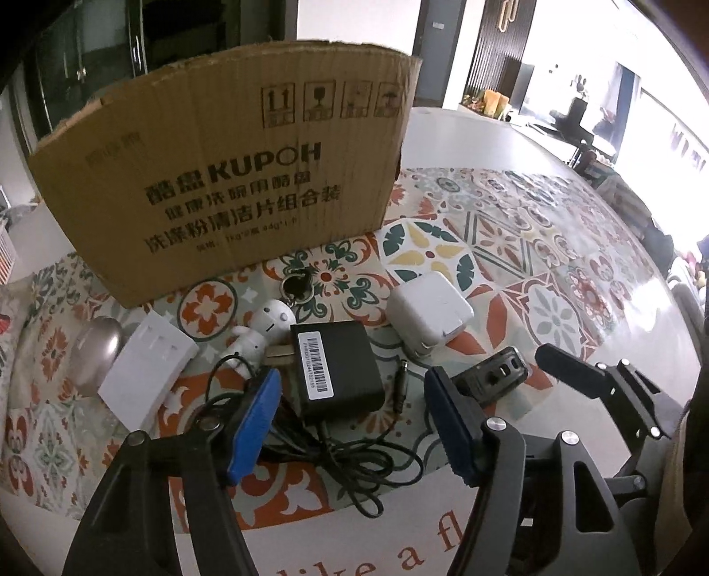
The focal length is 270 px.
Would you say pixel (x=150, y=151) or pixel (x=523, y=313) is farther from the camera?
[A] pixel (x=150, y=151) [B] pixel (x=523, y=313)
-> B
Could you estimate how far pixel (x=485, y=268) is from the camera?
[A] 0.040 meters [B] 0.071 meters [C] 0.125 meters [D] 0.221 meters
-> D
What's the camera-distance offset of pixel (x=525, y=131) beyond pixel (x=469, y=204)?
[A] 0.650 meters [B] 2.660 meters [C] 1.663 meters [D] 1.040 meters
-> C
